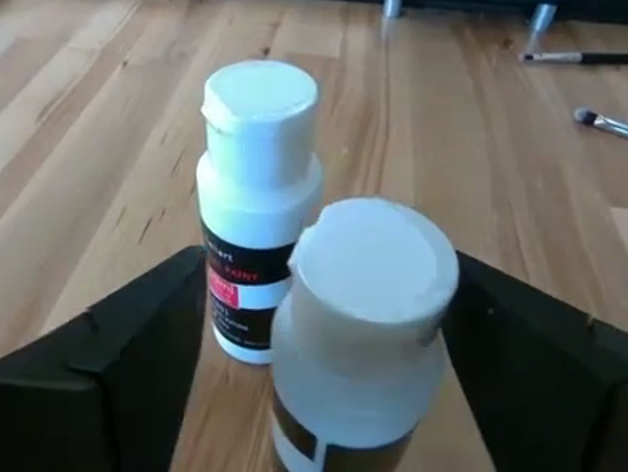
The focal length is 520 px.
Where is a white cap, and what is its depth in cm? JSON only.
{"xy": [261, 100], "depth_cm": 11.9}
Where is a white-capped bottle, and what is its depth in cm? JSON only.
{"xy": [258, 172], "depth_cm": 12.2}
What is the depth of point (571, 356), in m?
0.063
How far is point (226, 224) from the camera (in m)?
0.133
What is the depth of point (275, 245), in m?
0.134
